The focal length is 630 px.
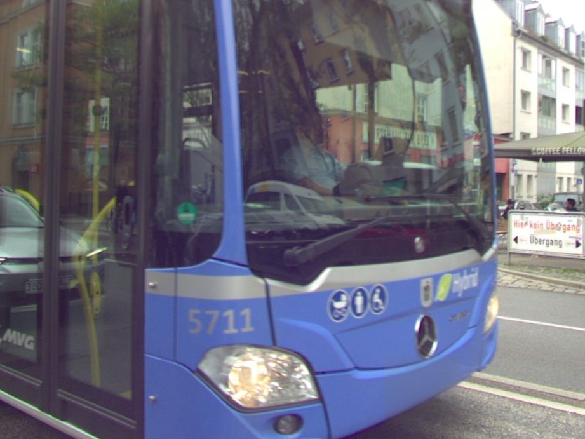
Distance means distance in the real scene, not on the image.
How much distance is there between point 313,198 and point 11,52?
1.62 m

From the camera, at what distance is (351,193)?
3290mm

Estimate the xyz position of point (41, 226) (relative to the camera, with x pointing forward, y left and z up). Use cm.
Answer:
(314, 125, -3)

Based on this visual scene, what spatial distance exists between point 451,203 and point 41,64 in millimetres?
4314

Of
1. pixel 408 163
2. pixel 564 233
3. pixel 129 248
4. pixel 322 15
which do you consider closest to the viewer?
pixel 322 15

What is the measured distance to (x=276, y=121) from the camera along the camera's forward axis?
4.49 metres

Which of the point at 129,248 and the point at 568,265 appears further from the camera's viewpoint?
the point at 568,265

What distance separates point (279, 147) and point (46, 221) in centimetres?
194

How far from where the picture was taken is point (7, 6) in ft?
9.64

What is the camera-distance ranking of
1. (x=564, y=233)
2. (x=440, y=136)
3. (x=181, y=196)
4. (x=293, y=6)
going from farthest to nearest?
1. (x=564, y=233)
2. (x=440, y=136)
3. (x=293, y=6)
4. (x=181, y=196)

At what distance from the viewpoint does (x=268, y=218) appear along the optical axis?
2.76 m

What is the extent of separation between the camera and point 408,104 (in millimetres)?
4339

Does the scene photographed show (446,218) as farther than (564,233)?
No

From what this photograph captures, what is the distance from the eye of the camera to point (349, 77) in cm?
468

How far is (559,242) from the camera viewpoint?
11.6 metres

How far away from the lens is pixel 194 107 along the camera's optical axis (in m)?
2.42

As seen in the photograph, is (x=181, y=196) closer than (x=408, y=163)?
Yes

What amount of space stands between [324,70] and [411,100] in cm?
78

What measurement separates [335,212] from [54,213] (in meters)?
1.42

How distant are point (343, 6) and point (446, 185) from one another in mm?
1331

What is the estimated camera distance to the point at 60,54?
615 cm

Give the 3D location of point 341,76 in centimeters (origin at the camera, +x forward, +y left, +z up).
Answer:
(466, -36, 103)

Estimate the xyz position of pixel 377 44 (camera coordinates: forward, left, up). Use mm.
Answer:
(3860, -524, 1048)
